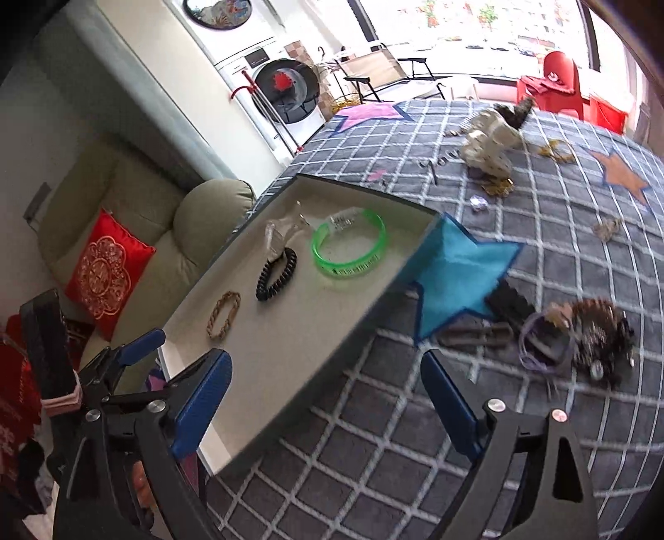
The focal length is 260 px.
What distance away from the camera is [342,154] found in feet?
1.212

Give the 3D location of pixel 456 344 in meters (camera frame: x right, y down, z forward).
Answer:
(0.097, 0.045, 0.167)

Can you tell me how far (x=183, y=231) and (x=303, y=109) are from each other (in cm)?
143.8

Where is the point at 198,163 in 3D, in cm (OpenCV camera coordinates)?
(-48.2, -45.8, 81.3)

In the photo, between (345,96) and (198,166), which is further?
(345,96)

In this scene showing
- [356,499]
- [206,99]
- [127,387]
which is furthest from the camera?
[206,99]

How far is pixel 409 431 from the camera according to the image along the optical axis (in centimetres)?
14.9

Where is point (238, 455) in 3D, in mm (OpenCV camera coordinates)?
(-65, 128, 152)

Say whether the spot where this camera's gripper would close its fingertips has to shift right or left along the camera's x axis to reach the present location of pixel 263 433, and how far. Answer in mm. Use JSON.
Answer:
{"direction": "left", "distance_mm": 45}

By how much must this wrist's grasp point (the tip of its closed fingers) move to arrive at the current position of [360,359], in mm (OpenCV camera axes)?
(27, 23, 65)

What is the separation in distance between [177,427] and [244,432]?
166 millimetres

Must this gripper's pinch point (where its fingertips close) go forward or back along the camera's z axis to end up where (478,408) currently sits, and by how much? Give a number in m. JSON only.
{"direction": "back", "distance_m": 0.064}

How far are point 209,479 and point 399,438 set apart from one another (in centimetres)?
19.1

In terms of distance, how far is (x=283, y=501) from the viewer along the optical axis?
0.149 meters

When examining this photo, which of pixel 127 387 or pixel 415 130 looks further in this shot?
pixel 127 387

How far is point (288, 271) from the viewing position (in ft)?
0.848

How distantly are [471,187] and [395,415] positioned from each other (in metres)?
0.241

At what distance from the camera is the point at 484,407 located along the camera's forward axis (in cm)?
6.4

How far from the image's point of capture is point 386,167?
0.306 m

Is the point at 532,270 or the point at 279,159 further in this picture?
the point at 279,159

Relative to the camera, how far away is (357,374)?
188mm

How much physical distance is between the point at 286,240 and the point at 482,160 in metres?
0.246

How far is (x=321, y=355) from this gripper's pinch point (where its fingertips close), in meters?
0.082

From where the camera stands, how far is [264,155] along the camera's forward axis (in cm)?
114.1

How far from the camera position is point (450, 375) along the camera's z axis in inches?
3.25

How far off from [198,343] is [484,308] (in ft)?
0.992

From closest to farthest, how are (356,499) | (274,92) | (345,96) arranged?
(356,499), (274,92), (345,96)
